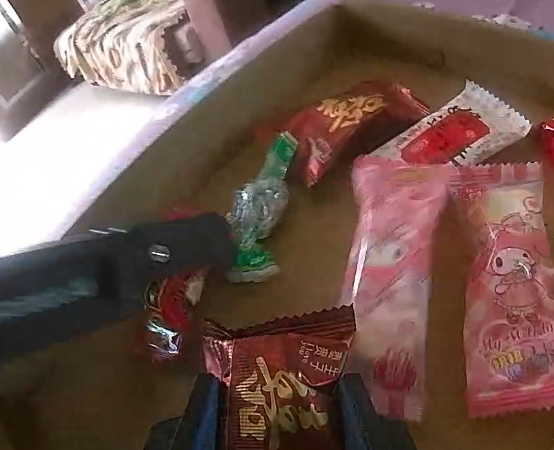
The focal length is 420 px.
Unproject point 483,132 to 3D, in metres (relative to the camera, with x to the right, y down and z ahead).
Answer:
(0.090, -0.043, 0.166)

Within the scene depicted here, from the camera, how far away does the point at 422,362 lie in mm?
117

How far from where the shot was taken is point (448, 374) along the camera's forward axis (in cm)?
12.3

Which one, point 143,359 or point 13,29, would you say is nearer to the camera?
point 143,359

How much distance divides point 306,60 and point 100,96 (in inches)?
88.94

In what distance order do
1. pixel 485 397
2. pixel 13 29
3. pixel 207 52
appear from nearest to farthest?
pixel 485 397 < pixel 207 52 < pixel 13 29

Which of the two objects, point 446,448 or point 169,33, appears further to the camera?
point 169,33

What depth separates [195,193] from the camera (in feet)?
0.70

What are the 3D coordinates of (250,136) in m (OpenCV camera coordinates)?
(-0.014, -0.049, 0.228)

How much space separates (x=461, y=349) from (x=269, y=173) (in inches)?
4.25

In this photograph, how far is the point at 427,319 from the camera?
13.6 cm

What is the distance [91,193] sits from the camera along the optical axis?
9.40 inches

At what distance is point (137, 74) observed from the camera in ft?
5.78

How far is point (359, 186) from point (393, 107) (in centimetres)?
4.9

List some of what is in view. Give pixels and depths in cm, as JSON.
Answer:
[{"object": "dark red snack packet", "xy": [282, 435], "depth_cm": 10.3}]

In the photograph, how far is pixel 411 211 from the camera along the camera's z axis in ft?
0.47

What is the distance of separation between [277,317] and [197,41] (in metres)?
1.45

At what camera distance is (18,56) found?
2.30m
